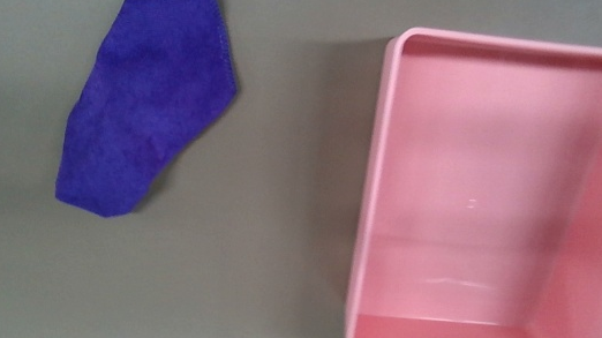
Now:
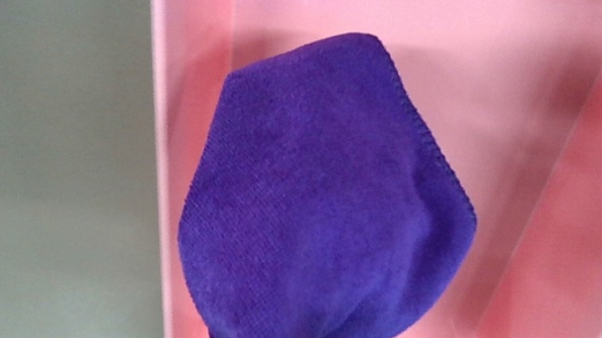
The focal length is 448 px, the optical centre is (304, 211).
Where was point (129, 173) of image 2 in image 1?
[299, 202]
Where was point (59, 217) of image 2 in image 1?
[243, 237]
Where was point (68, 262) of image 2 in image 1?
[242, 272]
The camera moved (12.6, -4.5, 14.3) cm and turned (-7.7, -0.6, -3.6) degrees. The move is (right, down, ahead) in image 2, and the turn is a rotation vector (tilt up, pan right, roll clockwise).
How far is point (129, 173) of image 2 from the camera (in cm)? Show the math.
In image 1: (299, 202)
Lens distortion: small
Corrected for the turn = (299, 202) rotated by (7.7, 0.6, 3.6) degrees = (306, 141)
Parallax in x = 306 - 129 = 177 px
Pixels from centre = 306 - 304 = 2 px
Depth = (focal length · move right - pixels from centre · move ahead) / parallax = (448 · 12.6 - 2 · 14.3) / 177 = (5644.8 - 28.6) / 177 = 5616.2 / 177 = 31.7 cm
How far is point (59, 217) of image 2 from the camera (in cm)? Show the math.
In image 1: (243, 237)
Lens distortion: small
Corrected for the turn = (243, 237) rotated by (7.7, 0.6, 3.6) degrees = (248, 173)
Parallax in x = 248 - 59 = 189 px
Pixels from centre = 248 - 304 = -56 px
Depth = (focal length · move right - pixels from centre · move ahead) / parallax = (448 · 12.6 - (-56) · 14.3) / 189 = (5644.8 - (-800.8)) / 189 = 6445.6 / 189 = 34.1 cm
